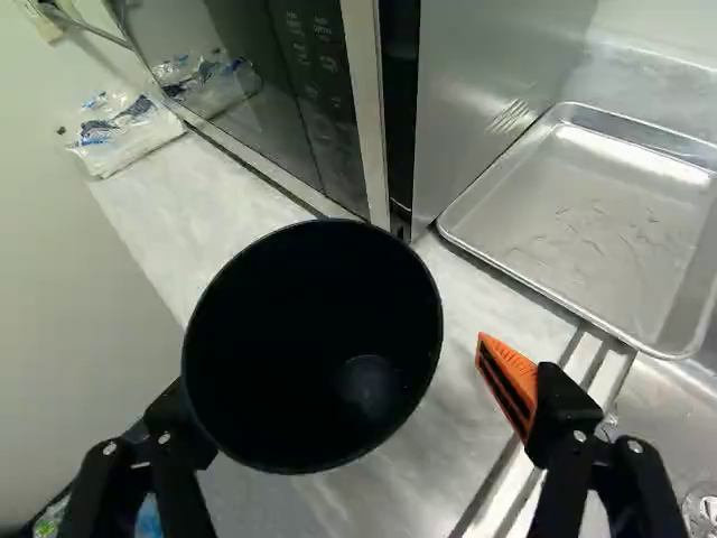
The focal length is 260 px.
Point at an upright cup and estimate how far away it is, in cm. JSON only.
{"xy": [314, 348], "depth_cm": 16.9}
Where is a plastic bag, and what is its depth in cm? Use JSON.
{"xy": [122, 130], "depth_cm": 40.3}
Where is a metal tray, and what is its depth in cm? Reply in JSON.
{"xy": [617, 213], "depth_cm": 28.3}
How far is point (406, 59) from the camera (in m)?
0.13
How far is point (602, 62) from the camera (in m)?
0.33
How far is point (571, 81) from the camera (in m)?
0.36
